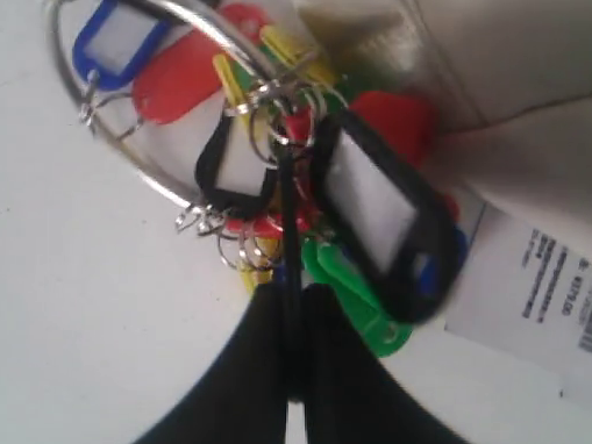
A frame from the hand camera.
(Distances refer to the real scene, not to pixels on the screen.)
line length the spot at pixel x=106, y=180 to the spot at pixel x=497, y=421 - 14.0 centimeters.
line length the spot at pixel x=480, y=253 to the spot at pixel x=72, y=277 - 12.8 centimeters.
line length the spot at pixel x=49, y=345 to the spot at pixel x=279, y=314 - 11.9 centimeters.
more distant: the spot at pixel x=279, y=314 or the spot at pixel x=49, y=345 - The spot at pixel x=49, y=345.
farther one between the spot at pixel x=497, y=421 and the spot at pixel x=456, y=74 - The spot at pixel x=497, y=421.
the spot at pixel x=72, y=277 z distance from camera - 18.7 centimeters.
